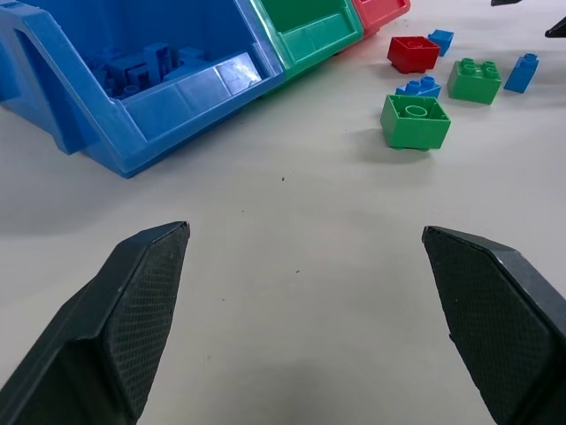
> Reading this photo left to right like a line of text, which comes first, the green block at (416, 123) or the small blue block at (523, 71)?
the green block
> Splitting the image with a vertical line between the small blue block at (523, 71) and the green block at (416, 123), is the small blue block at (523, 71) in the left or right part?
right
